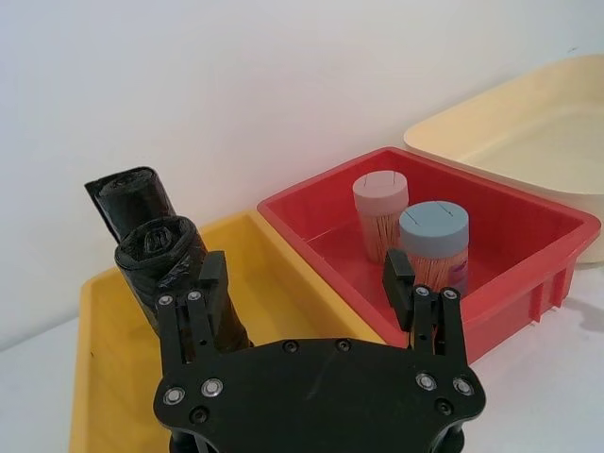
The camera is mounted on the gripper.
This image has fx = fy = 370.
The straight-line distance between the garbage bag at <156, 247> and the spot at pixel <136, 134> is 260 millimeters.
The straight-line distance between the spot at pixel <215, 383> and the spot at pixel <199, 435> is 14 millimeters.
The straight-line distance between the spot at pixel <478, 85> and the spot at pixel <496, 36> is 72 millimeters.
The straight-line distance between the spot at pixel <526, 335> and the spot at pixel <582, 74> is 465 millimeters.
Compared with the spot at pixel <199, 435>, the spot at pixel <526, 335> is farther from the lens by 184 millimeters.
